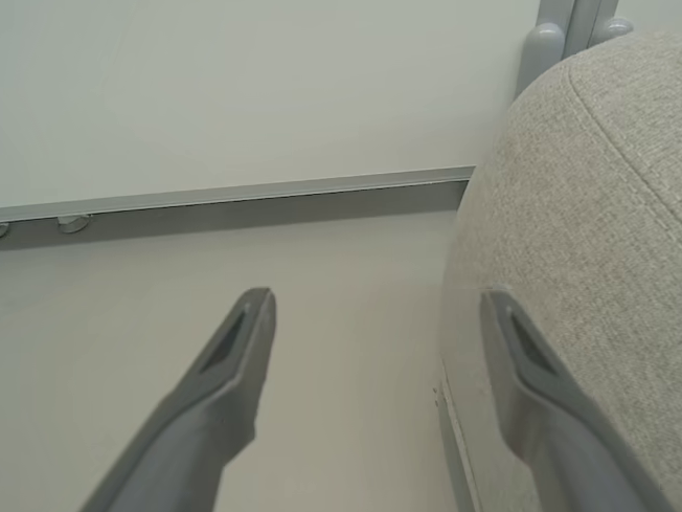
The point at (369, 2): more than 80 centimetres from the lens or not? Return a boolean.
false

